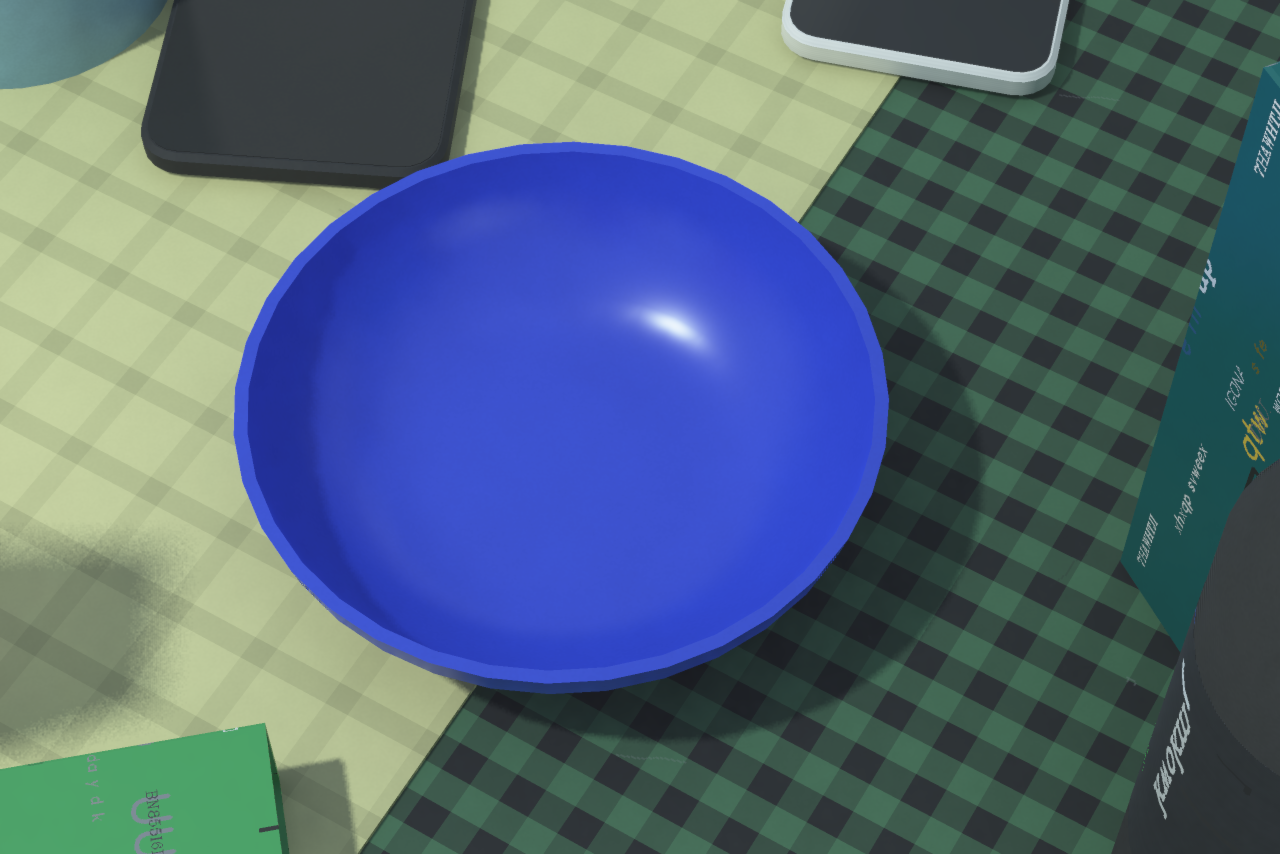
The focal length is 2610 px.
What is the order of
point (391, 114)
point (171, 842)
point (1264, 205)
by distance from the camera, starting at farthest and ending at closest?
point (391, 114), point (171, 842), point (1264, 205)

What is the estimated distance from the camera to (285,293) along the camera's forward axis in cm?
58.8

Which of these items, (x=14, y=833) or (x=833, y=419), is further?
(x=833, y=419)

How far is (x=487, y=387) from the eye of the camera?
2.015ft

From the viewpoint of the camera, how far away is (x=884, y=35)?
670mm

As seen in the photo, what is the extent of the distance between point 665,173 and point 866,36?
0.293 ft

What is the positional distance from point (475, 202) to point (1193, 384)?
18.1cm

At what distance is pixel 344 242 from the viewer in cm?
60.0

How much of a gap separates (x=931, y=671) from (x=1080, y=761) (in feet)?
0.125

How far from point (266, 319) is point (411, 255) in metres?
0.045

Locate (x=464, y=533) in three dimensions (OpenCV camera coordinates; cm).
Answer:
(-4.0, 2.4, 59.2)

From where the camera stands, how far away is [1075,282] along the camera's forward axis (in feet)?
2.091

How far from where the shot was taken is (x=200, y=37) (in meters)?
0.670

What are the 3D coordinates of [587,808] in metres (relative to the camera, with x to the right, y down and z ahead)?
(-0.011, 0.082, 0.560)

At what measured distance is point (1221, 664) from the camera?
435mm

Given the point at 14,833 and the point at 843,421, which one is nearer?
the point at 14,833

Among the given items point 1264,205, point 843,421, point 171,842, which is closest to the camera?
point 1264,205

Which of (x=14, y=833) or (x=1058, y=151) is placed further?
(x=1058, y=151)

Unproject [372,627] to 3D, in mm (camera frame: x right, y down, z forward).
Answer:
(-55, 41, 540)

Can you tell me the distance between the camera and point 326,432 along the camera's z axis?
595mm

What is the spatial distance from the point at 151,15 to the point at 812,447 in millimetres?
220

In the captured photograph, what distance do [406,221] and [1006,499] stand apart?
0.154m

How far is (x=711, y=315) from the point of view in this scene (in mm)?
616
